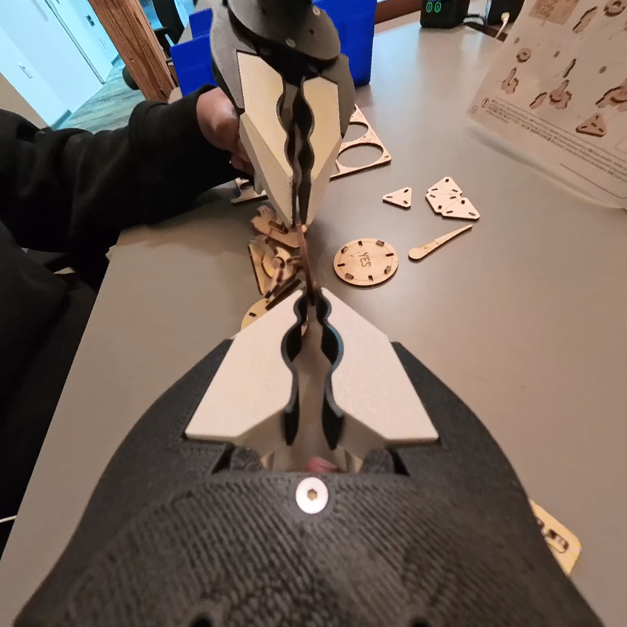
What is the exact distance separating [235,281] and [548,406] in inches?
9.27

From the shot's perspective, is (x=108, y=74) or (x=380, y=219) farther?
(x=108, y=74)

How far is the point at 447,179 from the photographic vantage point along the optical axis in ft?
0.839

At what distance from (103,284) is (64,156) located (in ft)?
0.541

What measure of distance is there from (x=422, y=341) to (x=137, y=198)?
0.337 metres

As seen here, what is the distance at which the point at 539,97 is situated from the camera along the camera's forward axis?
0.231 m

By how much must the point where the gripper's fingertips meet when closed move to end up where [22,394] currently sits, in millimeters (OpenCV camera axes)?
(-226, 77, 52)

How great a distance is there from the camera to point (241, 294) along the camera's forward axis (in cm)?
23.0

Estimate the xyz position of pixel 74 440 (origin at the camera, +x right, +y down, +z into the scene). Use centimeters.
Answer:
(-16.9, 8.9, 18.5)

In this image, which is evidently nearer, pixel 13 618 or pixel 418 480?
pixel 418 480

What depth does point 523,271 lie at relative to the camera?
0.191 meters

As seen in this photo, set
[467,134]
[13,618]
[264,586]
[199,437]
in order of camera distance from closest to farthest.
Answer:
[264,586], [199,437], [13,618], [467,134]

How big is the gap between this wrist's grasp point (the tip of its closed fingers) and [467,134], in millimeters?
289

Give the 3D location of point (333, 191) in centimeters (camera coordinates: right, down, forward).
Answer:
(2.1, -13.2, 28.4)

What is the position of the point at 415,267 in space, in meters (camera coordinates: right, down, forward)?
(0.082, -0.037, 0.210)

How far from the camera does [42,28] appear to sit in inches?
120.16

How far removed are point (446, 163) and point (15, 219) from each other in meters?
0.472

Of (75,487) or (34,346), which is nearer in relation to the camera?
(75,487)

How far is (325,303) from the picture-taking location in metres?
0.120

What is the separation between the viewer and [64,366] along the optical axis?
0.752ft

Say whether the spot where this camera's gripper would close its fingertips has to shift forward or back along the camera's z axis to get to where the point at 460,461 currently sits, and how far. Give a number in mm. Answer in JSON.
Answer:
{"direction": "back", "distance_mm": 94}

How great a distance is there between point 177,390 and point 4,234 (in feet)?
0.995

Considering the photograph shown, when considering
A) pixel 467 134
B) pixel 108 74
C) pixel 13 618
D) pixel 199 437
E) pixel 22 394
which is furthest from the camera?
pixel 108 74

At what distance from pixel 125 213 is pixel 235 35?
24.0cm

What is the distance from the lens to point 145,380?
0.658 feet

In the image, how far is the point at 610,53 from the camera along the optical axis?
190mm

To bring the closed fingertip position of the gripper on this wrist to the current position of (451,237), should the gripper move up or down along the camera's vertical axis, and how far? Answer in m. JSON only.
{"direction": "up", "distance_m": 0.048}
